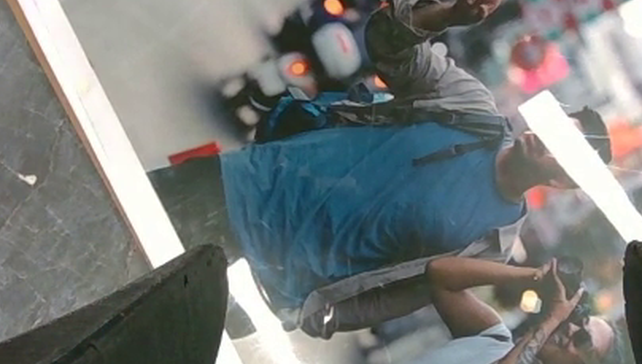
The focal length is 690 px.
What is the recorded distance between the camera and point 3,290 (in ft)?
1.118

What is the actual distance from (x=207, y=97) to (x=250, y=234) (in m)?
0.067

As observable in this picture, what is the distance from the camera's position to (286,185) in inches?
13.15

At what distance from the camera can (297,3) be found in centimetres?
33.0

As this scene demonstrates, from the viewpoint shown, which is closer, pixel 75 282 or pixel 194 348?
pixel 194 348

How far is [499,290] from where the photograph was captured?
13.16 inches

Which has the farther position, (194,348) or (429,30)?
(429,30)

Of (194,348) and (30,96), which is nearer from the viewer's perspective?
(194,348)

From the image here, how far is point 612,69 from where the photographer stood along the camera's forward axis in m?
0.328

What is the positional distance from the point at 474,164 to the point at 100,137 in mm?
175

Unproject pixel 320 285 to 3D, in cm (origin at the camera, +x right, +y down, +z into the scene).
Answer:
(0.1, 5.0, 33.6)

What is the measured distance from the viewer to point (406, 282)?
33.5 cm

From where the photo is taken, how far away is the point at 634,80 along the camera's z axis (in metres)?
0.328

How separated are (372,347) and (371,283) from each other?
31mm

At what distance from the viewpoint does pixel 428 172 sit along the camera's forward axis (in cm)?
33.2

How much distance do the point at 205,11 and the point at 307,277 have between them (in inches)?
5.26

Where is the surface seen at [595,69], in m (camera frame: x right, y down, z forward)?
(0.138, -0.057, 0.329)

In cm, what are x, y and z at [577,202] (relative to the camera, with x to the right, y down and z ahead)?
(12.9, 1.1, 33.2)

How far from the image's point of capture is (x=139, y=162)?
1.096 feet

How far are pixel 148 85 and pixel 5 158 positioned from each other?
2.86 inches

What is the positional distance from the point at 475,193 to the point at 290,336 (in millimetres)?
113
